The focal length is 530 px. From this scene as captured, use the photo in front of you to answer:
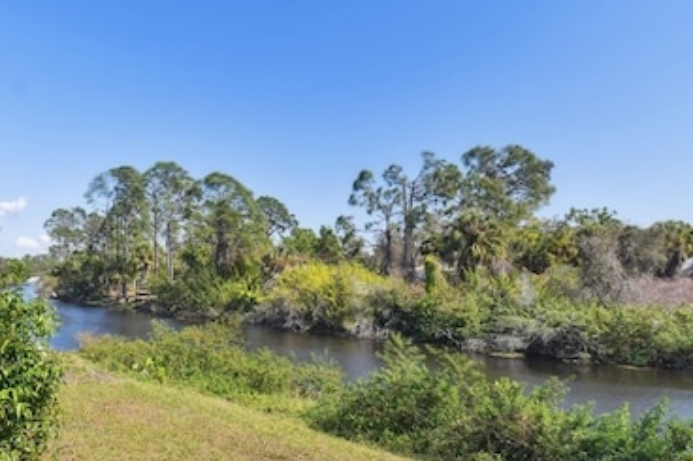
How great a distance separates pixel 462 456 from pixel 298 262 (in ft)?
86.8

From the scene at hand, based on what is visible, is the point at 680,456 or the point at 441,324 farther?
the point at 441,324

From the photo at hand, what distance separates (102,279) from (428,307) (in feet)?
93.7

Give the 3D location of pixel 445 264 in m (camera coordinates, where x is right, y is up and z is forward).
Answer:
(5.17, -1.96, 28.48)

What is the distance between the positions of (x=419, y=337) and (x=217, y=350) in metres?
13.1

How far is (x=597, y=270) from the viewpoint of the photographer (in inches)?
951

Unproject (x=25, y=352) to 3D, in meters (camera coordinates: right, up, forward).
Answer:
(-2.08, -0.79, 3.17)

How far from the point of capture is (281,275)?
91.0 ft

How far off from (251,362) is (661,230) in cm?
2785

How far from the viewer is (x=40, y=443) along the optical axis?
135 inches

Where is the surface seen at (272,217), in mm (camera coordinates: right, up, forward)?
(-6333, 893, 44130)

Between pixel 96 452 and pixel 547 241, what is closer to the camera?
pixel 96 452

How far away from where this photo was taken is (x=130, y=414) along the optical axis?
5.86 meters

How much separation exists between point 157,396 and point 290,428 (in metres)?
2.31

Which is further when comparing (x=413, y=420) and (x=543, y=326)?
(x=543, y=326)

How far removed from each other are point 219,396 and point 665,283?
2339 cm

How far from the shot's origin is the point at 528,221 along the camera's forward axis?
36.2 metres

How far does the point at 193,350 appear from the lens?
1075 cm

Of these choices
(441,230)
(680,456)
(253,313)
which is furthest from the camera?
(441,230)

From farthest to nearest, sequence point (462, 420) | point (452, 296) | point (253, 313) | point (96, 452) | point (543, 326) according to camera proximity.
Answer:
point (253, 313), point (452, 296), point (543, 326), point (462, 420), point (96, 452)

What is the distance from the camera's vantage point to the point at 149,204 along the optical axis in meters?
40.1

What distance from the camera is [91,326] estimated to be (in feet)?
82.5

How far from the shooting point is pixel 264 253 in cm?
3484
